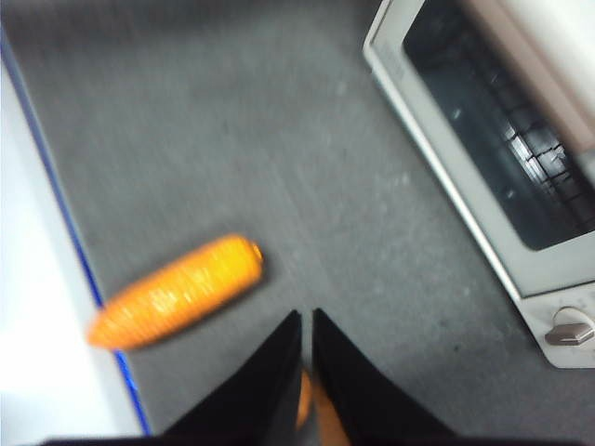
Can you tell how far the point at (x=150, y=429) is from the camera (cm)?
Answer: Looks like 31.2 cm.
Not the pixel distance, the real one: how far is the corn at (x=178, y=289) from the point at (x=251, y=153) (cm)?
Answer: 15.6 cm
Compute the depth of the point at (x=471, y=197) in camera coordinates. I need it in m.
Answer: 0.383 m or so.
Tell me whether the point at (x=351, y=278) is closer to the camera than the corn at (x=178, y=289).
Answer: no
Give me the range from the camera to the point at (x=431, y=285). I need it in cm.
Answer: The camera is 39.7 cm from the point at (x=431, y=285).
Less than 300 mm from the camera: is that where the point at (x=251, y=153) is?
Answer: no
